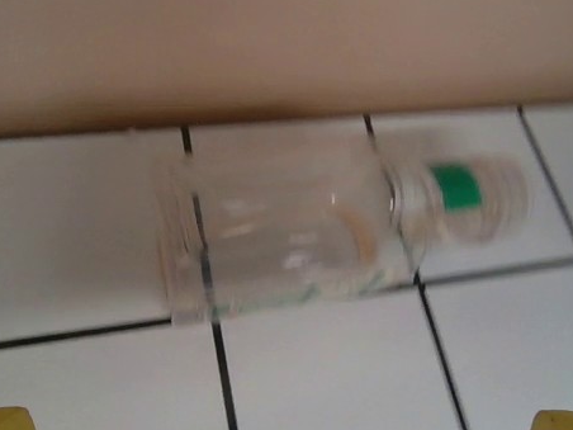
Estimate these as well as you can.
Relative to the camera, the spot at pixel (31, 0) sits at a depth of 18.4 cm.
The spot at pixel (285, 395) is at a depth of 20.6 cm.
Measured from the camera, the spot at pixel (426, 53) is 25.7 cm away.
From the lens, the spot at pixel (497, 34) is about 25.7 cm away.
